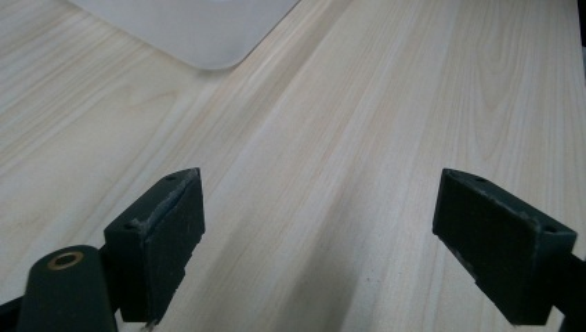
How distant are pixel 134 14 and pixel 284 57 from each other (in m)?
0.094

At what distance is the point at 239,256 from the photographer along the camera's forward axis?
0.125m

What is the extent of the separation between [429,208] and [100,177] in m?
0.155

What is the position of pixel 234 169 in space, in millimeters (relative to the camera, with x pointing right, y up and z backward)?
(-28, -2, -143)

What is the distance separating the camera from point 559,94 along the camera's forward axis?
0.687ft

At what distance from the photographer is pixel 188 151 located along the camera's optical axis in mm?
144

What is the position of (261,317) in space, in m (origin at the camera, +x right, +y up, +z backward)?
(-0.012, -0.058, -0.115)

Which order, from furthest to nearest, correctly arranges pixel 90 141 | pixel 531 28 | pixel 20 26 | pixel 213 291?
pixel 531 28, pixel 20 26, pixel 90 141, pixel 213 291

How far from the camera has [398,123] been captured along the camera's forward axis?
173 mm

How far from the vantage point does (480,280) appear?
0.075 m

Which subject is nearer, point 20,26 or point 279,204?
point 279,204

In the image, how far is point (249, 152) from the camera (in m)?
0.148

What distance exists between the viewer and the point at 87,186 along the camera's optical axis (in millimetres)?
128

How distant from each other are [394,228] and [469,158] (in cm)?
6.8

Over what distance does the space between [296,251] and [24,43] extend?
0.178 meters

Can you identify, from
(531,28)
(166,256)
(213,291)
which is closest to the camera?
(166,256)

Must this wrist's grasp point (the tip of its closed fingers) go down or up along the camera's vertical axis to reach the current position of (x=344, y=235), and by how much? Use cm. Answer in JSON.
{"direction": "down", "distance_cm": 2.4}

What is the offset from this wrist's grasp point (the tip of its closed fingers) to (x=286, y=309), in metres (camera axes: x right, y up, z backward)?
(-0.012, -0.049, -0.004)

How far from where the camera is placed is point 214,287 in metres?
0.118

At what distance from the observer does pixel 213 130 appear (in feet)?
0.495

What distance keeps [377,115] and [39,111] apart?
17.2 cm

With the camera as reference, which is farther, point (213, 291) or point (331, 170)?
point (331, 170)

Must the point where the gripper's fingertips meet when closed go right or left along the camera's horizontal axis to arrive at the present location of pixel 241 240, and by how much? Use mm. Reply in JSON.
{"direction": "left", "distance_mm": 32}

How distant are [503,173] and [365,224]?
3.62 inches

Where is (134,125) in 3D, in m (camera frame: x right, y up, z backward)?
(-0.077, 0.020, -0.145)

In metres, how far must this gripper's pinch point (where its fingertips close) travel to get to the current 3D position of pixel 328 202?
0.031

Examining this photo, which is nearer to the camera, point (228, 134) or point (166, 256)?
point (166, 256)
